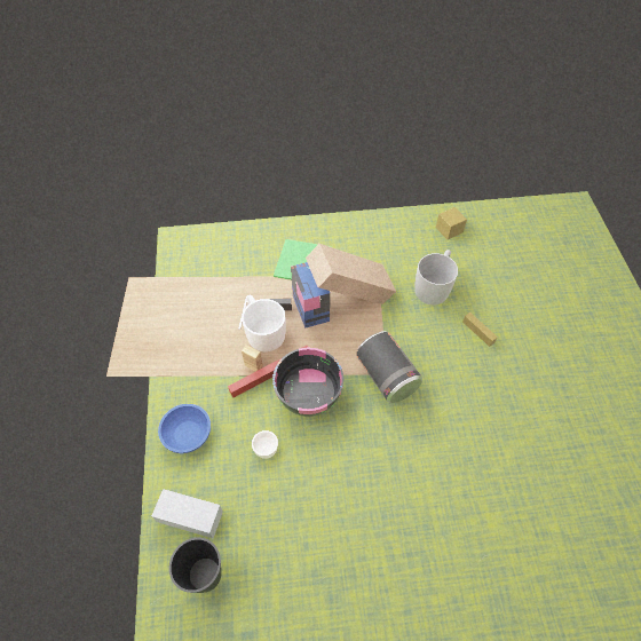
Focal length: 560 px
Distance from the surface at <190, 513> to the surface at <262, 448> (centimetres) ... 15.8
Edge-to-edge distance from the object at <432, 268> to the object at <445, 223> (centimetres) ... 7.3
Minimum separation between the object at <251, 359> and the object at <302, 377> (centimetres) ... 4.0
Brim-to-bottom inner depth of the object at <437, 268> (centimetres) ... 6.5
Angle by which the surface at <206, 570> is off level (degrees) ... 0
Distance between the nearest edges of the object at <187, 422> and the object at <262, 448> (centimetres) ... 7.3
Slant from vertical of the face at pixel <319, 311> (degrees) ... 0
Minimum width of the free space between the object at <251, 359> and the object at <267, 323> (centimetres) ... 2.1
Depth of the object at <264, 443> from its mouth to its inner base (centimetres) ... 1.9
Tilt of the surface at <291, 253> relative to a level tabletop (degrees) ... 0
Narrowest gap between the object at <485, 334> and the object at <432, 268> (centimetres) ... 5.4
